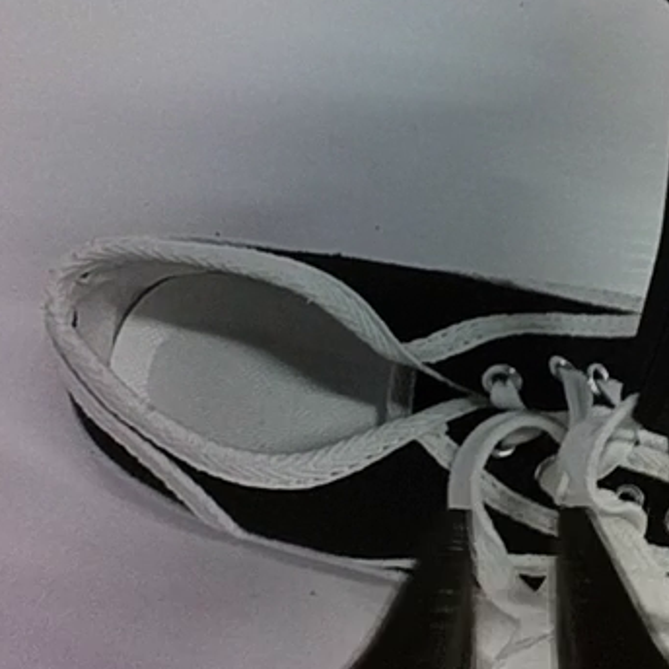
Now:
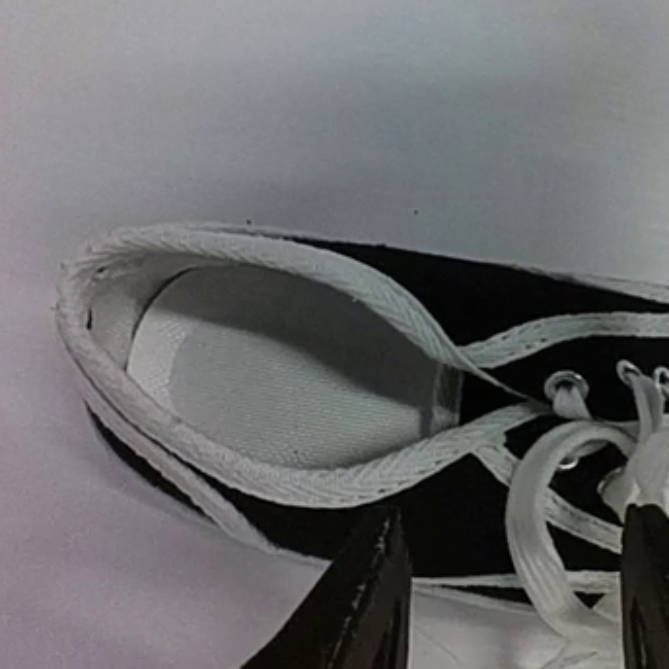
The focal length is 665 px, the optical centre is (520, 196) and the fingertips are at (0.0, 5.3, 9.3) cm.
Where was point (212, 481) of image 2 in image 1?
[183, 464]
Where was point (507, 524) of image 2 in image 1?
[448, 506]
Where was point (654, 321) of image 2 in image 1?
[588, 322]
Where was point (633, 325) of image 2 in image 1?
[567, 325]
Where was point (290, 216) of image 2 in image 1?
[259, 231]
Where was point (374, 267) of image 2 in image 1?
[327, 272]
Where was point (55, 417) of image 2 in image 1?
[43, 421]
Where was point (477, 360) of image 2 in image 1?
[420, 356]
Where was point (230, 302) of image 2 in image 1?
[203, 309]
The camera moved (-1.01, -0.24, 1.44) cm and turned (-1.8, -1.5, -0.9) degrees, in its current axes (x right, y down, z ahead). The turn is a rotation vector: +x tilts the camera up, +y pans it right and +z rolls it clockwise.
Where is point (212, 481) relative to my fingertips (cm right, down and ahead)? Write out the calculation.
Match in image 1: (183, 464)
Lens distortion: large, but it has little effect on this depth
With the camera's turn undone = (183, 464) rotated by (1.8, 1.5, 0.9) degrees = (205, 432)
Shift in y = 432 − 481 = -49 px
Pixels from centre = 432 − 196 = 236 px
Depth = (focal length × move down − pixels from centre × move ahead) ÷ shift = (665 × (-0.24) − 236 × 1.44) ÷ (-49) = (-159.6 − 339.84) ÷ (-49) = -499.44 ÷ (-49) = 10.2 cm
Right of the camera ≈ -5.5 cm
Down from the camera ≈ 5.1 cm
Offset = (right, down, depth) − fingertips = (-5.5, 5.1, 10.2) − (0.0, 5.3, 9.3) = (-5.5, -0.2, 0.9) cm
Between the fingers? no
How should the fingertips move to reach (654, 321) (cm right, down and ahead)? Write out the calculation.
Match in image 1: (588, 322)
Lens distortion: small
With the camera's turn undone = (588, 322) rotated by (1.8, 1.5, 0.9) degrees = (603, 302)
Shift in x = 603 − 654 = -51 px
Pixels from centre = 603 − 520 = 83 px
Depth = (focal length × move right − pixels from centre × move ahead) ÷ shift = (665 × (-1.01) − 83 × 1.44) ÷ (-51) = (-671.65 − 119.52) ÷ (-51) = -791.17 ÷ (-51) = 15.5 cm
Right of the camera = (x − centre x) × depth ÷ focal length = (654 − 520) × 15.5 ÷ 665 = 3.1 cm
Down from the camera = (y − centre y) × depth ÷ focal length = (321 − 196) × 15.5 ÷ 665 = 2.9 cm
Offset = (right, down, depth) − fingertips = (3.1, 2.9, 15.5) − (0.0, 5.3, 9.3) = (3.1, -2.4, 6.2) cm
Between the fingers? no
